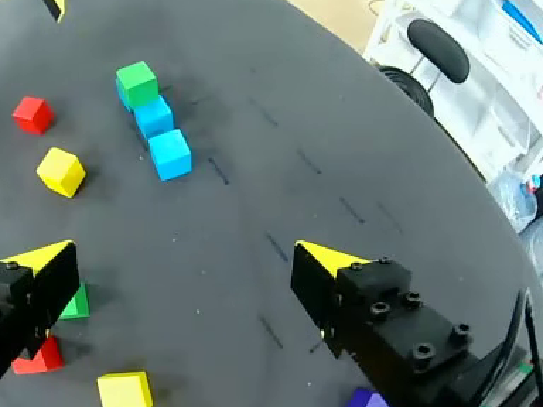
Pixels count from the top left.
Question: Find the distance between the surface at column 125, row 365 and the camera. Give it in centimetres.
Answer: 18.6 centimetres

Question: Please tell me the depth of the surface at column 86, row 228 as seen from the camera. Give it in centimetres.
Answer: 22.1 centimetres

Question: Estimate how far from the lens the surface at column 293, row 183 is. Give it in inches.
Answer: 11.2 inches

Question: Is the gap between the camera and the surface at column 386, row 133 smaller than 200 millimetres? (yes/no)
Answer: no

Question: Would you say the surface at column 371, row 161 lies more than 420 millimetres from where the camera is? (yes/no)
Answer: no

